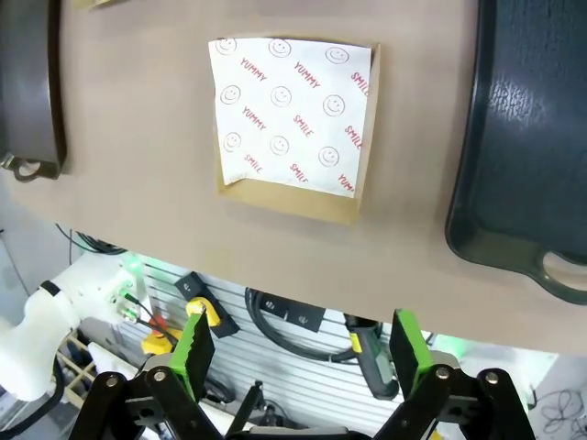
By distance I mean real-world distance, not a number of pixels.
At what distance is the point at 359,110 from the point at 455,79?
8.0 centimetres

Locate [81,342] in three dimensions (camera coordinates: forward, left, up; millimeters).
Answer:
(2596, 2083, -1105)

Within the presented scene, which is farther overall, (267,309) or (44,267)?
(44,267)

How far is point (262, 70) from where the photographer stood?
0.821 ft

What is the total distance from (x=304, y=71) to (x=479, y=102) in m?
0.14

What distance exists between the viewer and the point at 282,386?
675 millimetres

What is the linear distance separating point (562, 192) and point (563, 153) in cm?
3.3

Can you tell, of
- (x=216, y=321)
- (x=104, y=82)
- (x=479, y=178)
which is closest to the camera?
(x=479, y=178)

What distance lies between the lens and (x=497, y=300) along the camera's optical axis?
277mm

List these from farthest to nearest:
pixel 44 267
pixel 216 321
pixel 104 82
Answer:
1. pixel 44 267
2. pixel 216 321
3. pixel 104 82

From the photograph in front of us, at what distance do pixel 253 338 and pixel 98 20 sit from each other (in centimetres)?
59.9

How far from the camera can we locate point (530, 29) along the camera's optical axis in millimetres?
169

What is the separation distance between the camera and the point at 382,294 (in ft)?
1.04

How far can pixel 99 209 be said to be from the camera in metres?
0.42

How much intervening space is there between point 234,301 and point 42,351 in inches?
15.84

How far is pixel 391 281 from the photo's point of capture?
308 mm

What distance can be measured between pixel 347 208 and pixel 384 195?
0.111 ft

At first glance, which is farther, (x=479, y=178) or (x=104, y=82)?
(x=104, y=82)

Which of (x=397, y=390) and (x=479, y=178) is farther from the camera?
(x=397, y=390)

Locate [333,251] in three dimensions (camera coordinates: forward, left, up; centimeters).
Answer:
(31.6, -3.4, -2.3)

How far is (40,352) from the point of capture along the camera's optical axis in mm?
462

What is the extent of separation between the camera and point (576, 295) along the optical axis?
0.21 metres

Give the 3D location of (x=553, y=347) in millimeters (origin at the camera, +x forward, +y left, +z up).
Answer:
(273, -283, -133)
